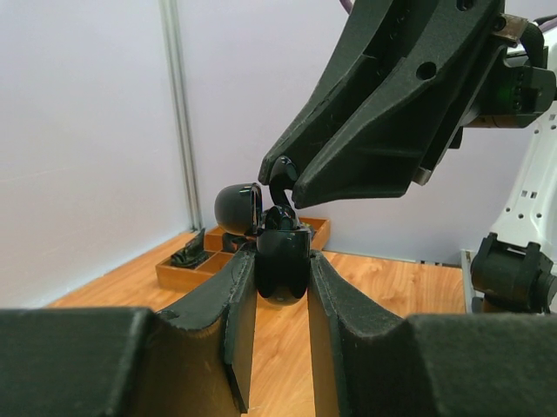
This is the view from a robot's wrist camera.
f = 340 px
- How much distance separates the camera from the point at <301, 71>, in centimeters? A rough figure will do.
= 80
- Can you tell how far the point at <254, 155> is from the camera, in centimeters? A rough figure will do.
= 91
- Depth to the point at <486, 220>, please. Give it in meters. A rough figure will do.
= 0.73
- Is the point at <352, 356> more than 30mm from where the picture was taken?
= Yep
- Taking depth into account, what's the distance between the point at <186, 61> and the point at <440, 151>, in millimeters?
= 885
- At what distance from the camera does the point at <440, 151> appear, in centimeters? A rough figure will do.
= 19
